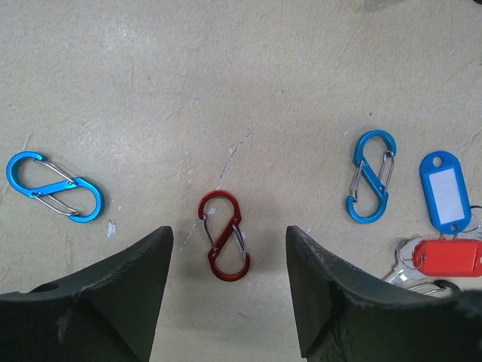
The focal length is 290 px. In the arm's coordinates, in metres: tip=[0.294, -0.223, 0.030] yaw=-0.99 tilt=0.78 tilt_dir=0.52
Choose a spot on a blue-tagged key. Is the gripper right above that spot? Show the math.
Blue-tagged key: pixel (440, 170)
Where the gripper would land: (228, 227)
Error right in the image ≈ 0.121 m
Error up in the image ≈ 0.031 m
Image right, in the arm's axes = (cos(yaw), sin(yaw)) = (cos(-0.99), sin(-0.99)) = (0.549, -0.836)
Image up, in the arm's axes = (-sin(yaw), cos(yaw)) = (0.836, 0.549)
Move = error right × image right + error up × image up = 0.121 × (0.549, -0.836) + 0.031 × (0.836, 0.549) = (0.092, -0.084) m
Goal = tip + move = (0.294, -0.223) + (0.092, -0.084) = (0.386, -0.307) m
Distance to move = √(0.092² + (-0.084)²) = 0.125 m
Lined up (within 0.02 m)? 0.125 ≥ 0.02, so no
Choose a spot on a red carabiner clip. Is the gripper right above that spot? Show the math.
Red carabiner clip: pixel (231, 228)
Where the gripper would land: (228, 227)
Error right in the image ≈ 0.002 m
Error up in the image ≈ -0.001 m
Image right, in the arm's axes = (cos(yaw), sin(yaw)) = (cos(-0.99), sin(-0.99)) = (0.549, -0.836)
Image up, in the arm's axes = (-sin(yaw), cos(yaw)) = (0.836, 0.549)
Move = error right × image right + error up × image up = 0.002 × (0.549, -0.836) + (-0.001) × (0.836, 0.549) = (0.000, -0.002) m
Goal = tip + move = (0.294, -0.223) + (0.000, -0.002) = (0.294, -0.225) m
Distance to move = √(0.000² + (-0.002)²) = 0.002 m
Lined up (within 0.02 m)? 0.002 < 0.02, so yes
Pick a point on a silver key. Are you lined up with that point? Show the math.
Silver key: pixel (404, 271)
Where the gripper would land: (228, 227)
Error right in the image ≈ 0.103 m
Error up in the image ≈ -0.028 m
Image right, in the arm's axes = (cos(yaw), sin(yaw)) = (cos(-0.99), sin(-0.99)) = (0.549, -0.836)
Image up, in the arm's axes = (-sin(yaw), cos(yaw)) = (0.836, 0.549)
Move = error right × image right + error up × image up = 0.103 × (0.549, -0.836) + (-0.028) × (0.836, 0.549) = (0.033, -0.101) m
Goal = tip + move = (0.294, -0.223) + (0.033, -0.101) = (0.327, -0.324) m
Distance to move = √(0.033² + (-0.101)²) = 0.106 m
Lined up (within 0.02 m)? 0.106 ≥ 0.02, so no
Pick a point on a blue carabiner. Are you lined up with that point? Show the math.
Blue carabiner: pixel (364, 169)
Where the gripper would land: (228, 227)
Error right in the image ≈ 0.074 m
Error up in the image ≈ 0.031 m
Image right, in the arm's axes = (cos(yaw), sin(yaw)) = (cos(-0.99), sin(-0.99)) = (0.549, -0.836)
Image up, in the arm's axes = (-sin(yaw), cos(yaw)) = (0.836, 0.549)
Move = error right × image right + error up × image up = 0.074 × (0.549, -0.836) + 0.031 × (0.836, 0.549) = (0.067, -0.045) m
Goal = tip + move = (0.294, -0.223) + (0.067, -0.045) = (0.361, -0.268) m
Distance to move = √(0.067² + (-0.045)²) = 0.081 m
Lined up (within 0.02 m)? 0.081 ≥ 0.02, so no
